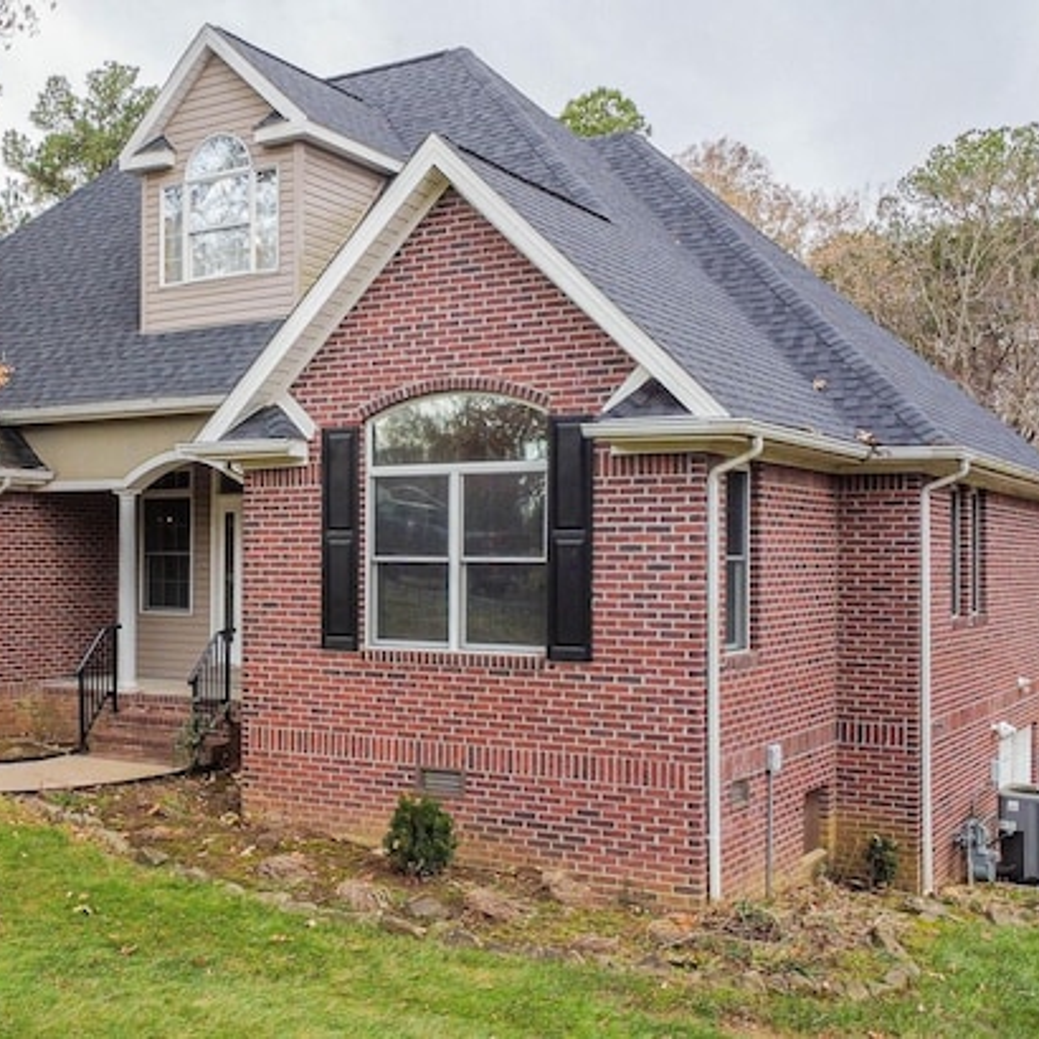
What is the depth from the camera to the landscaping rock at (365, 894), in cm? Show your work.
Opposite edges: (334, 895), (388, 898)
Real size parallel to the image plane ~ 34.8 cm
Apparent size = sqrt((388 - 334)**2 + (898 - 895)**2) = 54 px
Focal length ~ 1380 px
Depth = focal length * real size / apparent size = 1380 * 34.8 / 54 = 889.3 cm
